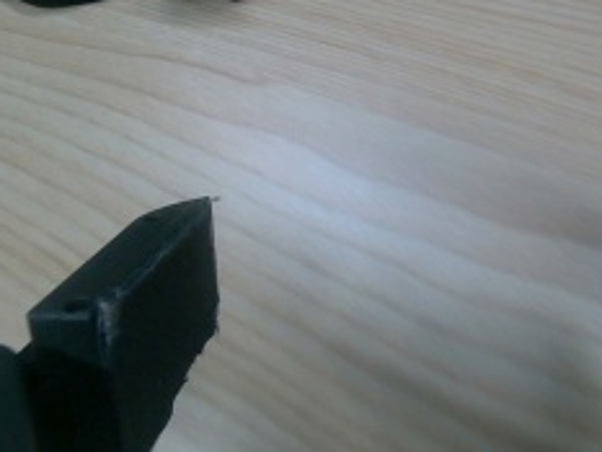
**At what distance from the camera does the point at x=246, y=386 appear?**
0.132 metres

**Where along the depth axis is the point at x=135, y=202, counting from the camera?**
0.163 metres

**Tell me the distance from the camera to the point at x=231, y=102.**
0.171 metres

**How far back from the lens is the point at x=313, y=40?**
0.175 metres

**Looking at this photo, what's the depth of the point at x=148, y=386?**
0.077 metres

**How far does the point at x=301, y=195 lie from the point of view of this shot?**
0.151 metres

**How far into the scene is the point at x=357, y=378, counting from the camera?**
0.126 metres

